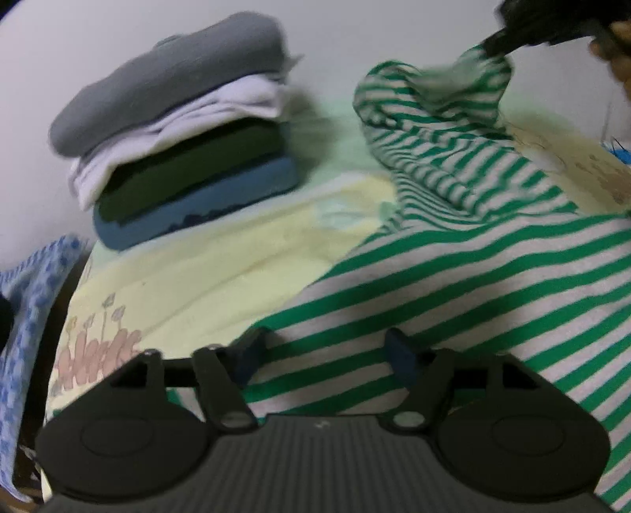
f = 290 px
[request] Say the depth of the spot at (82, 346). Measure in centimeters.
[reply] 19.0 centimeters
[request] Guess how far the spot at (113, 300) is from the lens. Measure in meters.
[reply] 0.223 meters
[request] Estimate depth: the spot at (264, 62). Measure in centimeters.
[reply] 18.6 centimeters
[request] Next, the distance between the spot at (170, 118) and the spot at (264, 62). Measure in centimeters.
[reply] 8.7 centimeters
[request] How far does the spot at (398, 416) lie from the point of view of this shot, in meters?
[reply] 0.062 meters
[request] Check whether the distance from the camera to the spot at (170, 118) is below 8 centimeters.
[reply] no
